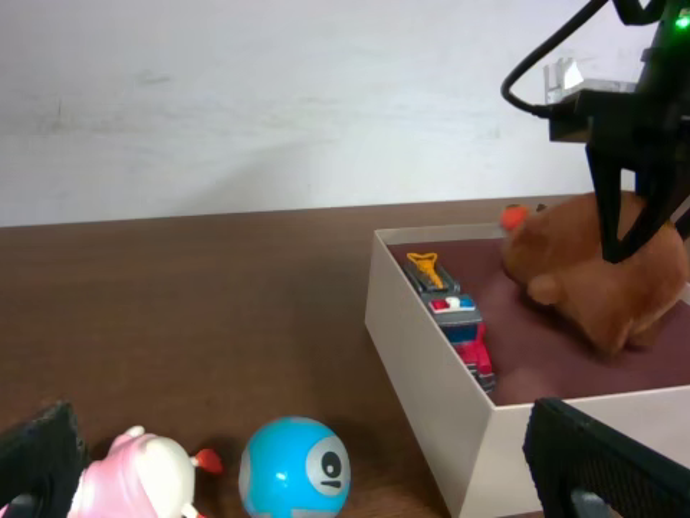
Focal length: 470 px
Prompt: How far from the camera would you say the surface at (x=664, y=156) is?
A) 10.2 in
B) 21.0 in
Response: A)

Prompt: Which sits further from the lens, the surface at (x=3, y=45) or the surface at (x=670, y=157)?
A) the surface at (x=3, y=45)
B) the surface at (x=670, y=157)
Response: A)

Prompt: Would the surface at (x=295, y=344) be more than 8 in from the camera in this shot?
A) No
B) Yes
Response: B)

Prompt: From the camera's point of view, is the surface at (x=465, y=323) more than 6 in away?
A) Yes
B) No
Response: A)

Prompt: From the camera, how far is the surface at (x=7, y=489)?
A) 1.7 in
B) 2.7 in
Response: B)

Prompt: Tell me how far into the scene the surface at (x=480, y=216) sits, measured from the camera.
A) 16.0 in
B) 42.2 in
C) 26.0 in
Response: C)

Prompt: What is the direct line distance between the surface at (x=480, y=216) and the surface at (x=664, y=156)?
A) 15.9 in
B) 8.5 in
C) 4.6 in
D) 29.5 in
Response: A)

